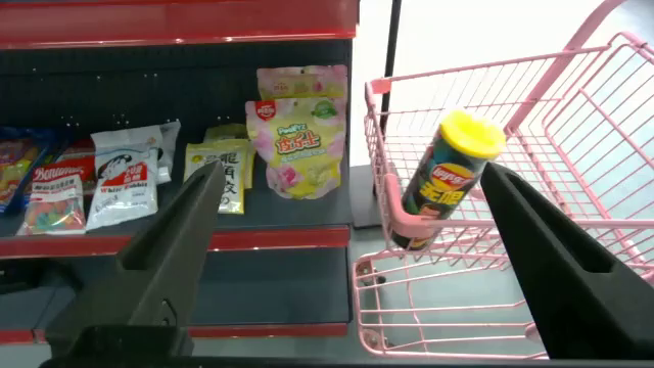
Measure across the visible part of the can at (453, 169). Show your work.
Physical size ≈ 12.6 cm
Opposite edges: (429, 215), (482, 118)
Apparent size = √((482 − 429)² + (215 − 118)²) = 111 px
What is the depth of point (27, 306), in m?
0.952
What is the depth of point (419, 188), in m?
0.397
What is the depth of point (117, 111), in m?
0.768
